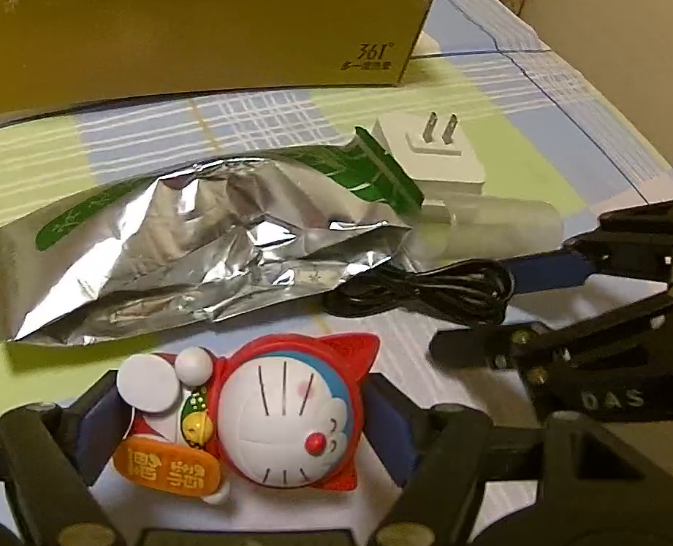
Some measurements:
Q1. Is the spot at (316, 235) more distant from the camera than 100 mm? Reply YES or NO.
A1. YES

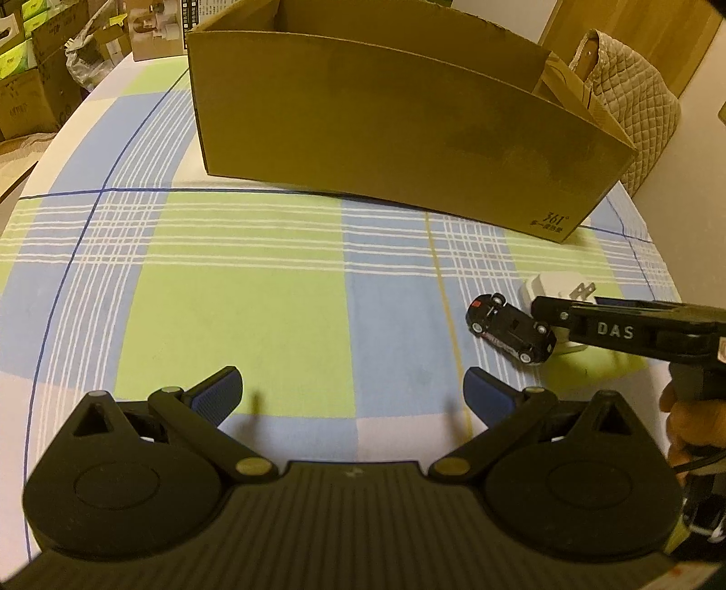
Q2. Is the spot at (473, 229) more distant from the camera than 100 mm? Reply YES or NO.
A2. YES

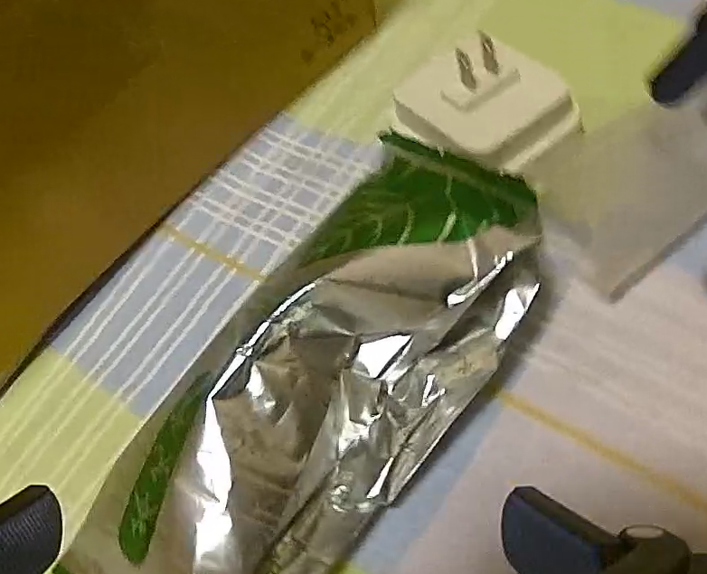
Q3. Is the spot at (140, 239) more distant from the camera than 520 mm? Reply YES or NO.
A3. NO

